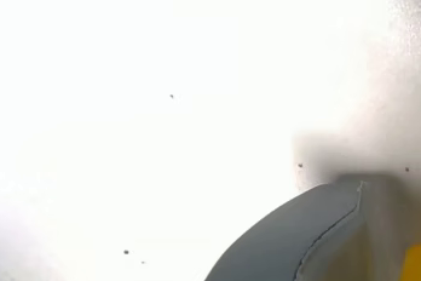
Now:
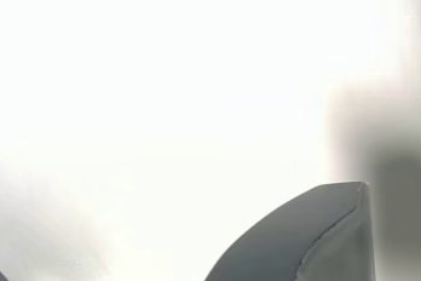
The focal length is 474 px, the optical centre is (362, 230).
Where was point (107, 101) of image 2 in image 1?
out of view
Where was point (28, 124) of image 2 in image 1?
out of view
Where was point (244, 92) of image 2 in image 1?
out of view
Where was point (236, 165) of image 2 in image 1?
out of view
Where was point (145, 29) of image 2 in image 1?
out of view
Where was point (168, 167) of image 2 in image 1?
[27, 22]
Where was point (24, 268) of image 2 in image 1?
out of view
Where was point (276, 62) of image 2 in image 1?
out of view
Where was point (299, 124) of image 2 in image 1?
out of view
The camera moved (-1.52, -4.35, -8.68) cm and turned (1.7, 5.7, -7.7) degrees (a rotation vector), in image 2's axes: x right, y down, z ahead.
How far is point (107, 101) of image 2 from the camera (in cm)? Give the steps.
In image 1: out of view, so can't triangulate
Estimated depth ≈ 20.9 cm
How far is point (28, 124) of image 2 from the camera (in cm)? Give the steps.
In image 1: out of view, so can't triangulate
Estimated depth ≈ 22.8 cm
